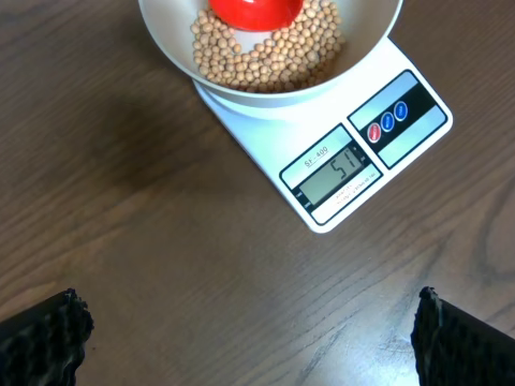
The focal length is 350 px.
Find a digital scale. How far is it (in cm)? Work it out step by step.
Position in the image: (330, 145)
Opposite edges: (255, 162), (394, 45)
Apparent size = √((394 - 255)² + (162 - 45)²) = 182 px
True size ≈ 15.4 cm
Depth = focal length · true size / apparent size = 350 · 15.4 / 182 = 29.6 cm
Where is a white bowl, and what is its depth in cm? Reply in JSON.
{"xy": [161, 21], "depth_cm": 23.5}
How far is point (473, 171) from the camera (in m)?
0.302
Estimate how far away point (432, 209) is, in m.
0.298
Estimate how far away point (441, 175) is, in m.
0.302
